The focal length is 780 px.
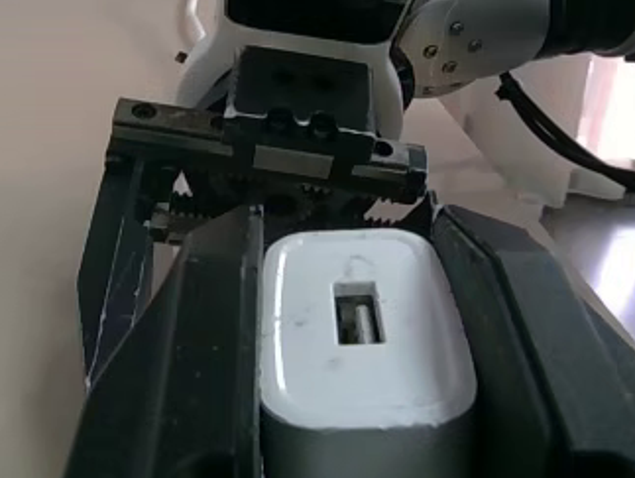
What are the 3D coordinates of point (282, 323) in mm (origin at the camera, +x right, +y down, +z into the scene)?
(-4, 9, 83)

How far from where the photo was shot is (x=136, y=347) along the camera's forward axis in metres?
0.072

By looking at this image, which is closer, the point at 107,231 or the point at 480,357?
the point at 480,357

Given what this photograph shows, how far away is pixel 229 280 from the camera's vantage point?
0.259ft

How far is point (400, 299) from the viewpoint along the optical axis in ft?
0.284

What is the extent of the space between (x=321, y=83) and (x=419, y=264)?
10.5 centimetres

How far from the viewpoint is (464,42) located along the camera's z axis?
0.283 m

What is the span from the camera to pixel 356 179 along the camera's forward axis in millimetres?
184

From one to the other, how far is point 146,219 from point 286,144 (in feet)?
0.120

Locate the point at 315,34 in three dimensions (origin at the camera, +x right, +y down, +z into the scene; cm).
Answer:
(-0.1, -4.9, 18.3)

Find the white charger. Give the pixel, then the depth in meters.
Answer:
(360, 429), 0.073 meters

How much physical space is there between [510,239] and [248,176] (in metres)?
0.103

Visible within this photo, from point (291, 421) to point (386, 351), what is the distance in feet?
0.042

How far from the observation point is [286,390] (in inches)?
2.98

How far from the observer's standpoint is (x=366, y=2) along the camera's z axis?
0.167m

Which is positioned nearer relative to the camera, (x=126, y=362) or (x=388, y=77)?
(x=126, y=362)

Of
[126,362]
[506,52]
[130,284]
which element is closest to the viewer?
[126,362]

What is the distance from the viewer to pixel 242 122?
17.6 centimetres
